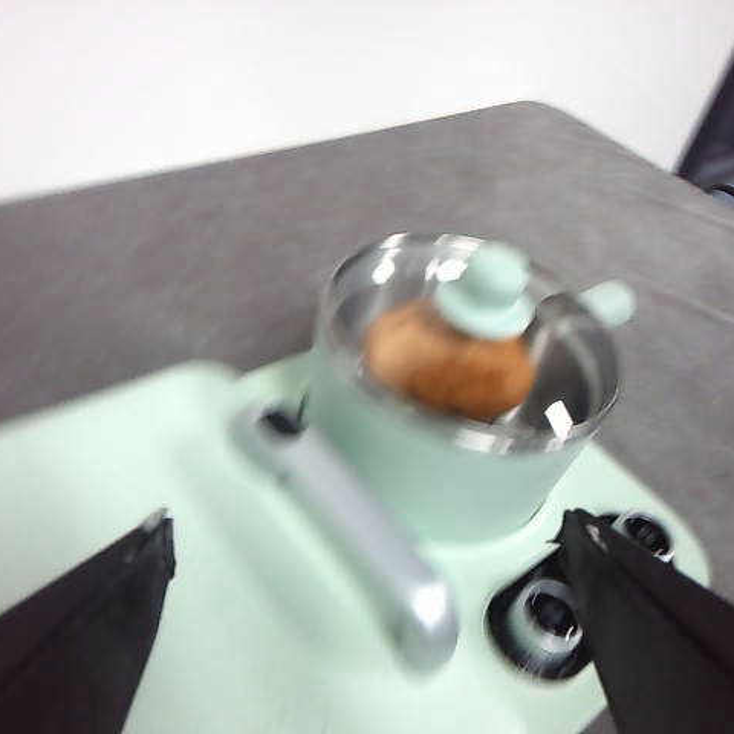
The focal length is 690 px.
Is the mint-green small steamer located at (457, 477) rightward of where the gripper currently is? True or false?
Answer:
true
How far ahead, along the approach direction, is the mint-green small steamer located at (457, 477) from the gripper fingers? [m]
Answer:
about 0.180 metres
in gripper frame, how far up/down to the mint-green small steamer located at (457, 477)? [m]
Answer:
0.091 metres down
